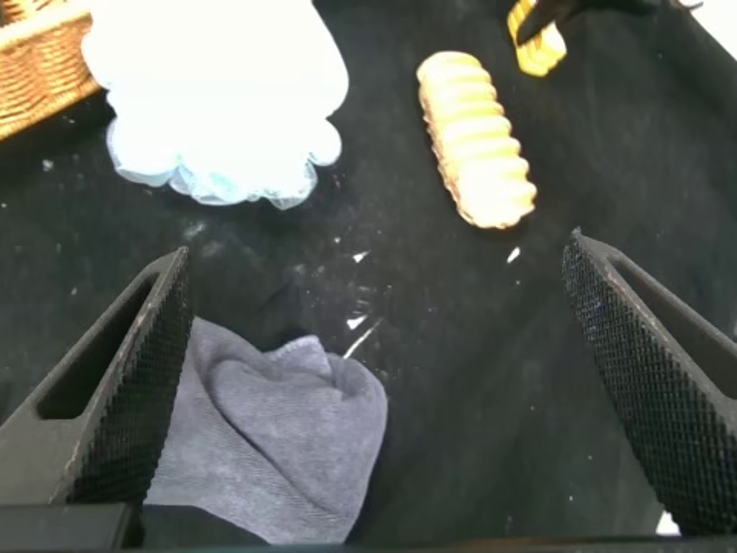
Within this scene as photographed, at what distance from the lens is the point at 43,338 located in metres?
0.239

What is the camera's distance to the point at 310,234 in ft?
1.059

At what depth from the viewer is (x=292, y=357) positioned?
26.6cm

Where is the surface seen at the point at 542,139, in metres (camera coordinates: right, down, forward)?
(0.154, -0.122, 0.449)

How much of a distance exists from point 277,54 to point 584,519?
34.2 centimetres

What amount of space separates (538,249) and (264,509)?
0.924 feet

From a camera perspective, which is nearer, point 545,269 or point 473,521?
point 473,521

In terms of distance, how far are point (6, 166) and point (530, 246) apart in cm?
35.6

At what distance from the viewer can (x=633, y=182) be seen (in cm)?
47.9

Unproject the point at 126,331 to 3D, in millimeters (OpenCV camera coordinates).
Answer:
(-45, 10, 89)

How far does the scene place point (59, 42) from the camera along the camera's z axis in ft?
0.803

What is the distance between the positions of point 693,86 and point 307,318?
55.4 centimetres

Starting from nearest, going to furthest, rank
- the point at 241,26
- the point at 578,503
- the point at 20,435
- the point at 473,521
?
the point at 20,435, the point at 241,26, the point at 473,521, the point at 578,503

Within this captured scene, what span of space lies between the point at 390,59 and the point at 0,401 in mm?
360

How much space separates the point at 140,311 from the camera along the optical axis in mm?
90

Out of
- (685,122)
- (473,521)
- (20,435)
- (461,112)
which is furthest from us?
(685,122)

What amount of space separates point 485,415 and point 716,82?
0.547 metres

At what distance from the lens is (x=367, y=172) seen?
360 millimetres

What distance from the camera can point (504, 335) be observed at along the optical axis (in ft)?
1.169

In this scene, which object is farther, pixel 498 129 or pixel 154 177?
pixel 498 129

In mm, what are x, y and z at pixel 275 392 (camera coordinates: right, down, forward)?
(-43, 54, 230)

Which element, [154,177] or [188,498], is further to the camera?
[154,177]

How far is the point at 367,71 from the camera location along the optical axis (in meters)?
0.397
